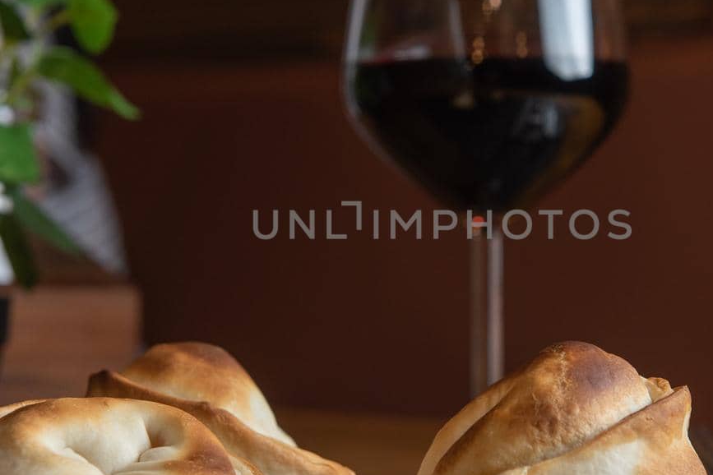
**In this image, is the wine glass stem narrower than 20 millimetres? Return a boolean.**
True

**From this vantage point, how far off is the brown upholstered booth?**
1372 millimetres

